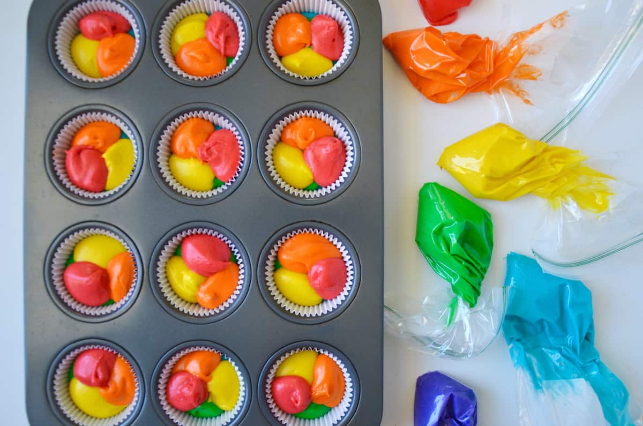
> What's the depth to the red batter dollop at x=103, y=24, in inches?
roughly 15.7 in
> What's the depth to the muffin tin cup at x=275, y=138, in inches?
roughly 15.8 in
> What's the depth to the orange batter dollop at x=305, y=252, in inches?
roughly 15.3 in
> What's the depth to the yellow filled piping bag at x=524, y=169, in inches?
roughly 16.8 in
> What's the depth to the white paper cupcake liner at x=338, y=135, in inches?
roughly 15.9 in
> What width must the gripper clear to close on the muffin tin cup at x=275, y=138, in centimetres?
roughly 7.4 cm
